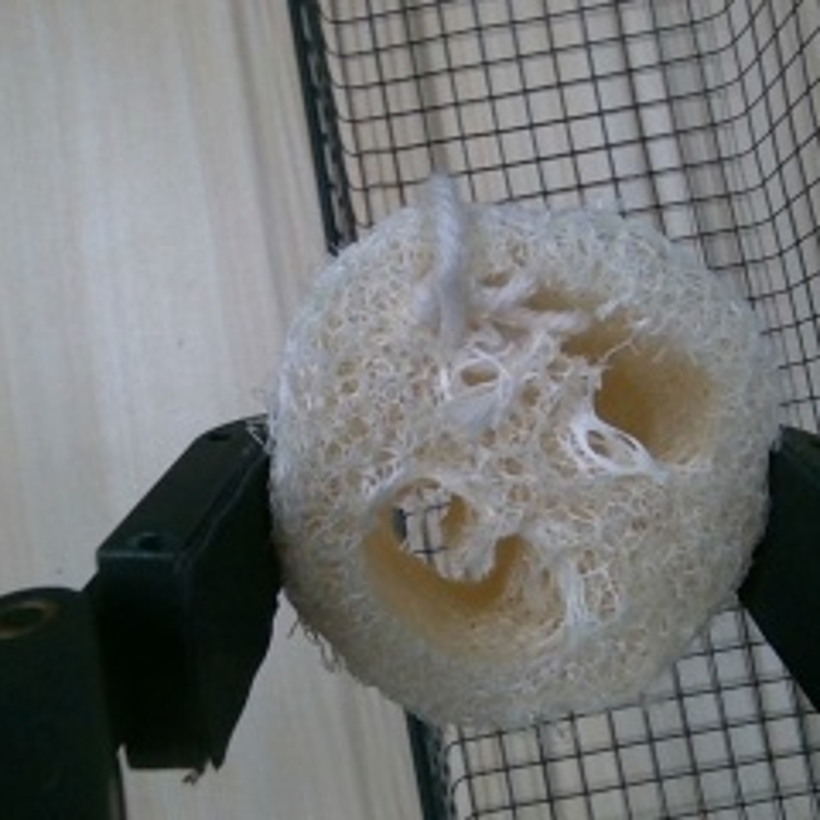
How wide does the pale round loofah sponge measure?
roughly 5.2 cm

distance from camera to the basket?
roughly 26.8 cm

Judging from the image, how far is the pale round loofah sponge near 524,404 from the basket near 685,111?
roughly 23.8 cm

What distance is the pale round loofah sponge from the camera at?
roughly 7.1 cm

